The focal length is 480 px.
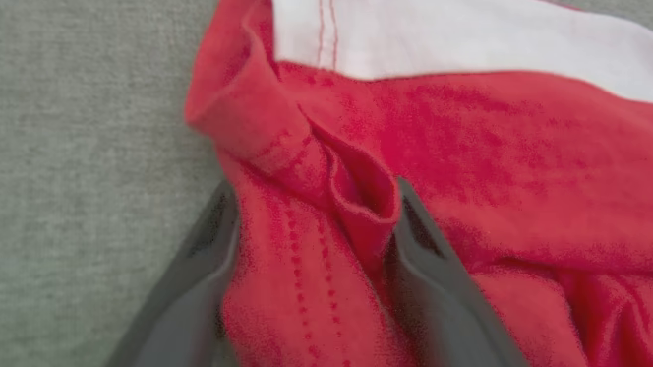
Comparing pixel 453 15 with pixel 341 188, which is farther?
pixel 453 15

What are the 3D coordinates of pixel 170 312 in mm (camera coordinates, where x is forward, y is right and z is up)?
(73, -23, -19)

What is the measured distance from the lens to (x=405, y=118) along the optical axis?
107 millimetres

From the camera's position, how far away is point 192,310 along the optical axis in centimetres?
7.5

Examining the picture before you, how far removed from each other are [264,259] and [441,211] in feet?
0.121

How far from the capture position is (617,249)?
9.6 cm

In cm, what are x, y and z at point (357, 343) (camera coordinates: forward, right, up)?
(8.3, 0.5, -2.7)

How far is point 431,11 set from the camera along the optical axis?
11.7cm

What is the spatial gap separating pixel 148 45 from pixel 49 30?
0.023 meters

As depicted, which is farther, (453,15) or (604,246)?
(453,15)

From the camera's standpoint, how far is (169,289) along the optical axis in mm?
76

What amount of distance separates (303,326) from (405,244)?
0.074 ft

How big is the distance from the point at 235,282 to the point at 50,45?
7.2 centimetres

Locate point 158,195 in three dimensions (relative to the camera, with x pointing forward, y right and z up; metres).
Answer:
(0.099, -0.034, -0.002)

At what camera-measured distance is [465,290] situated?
0.076m

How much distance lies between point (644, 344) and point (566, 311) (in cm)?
1.5

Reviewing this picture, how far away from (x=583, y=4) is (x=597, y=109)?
82 mm

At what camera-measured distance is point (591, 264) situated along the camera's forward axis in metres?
0.097

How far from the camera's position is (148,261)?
0.306 ft

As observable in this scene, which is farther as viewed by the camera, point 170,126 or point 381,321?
point 170,126

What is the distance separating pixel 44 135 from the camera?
100 mm
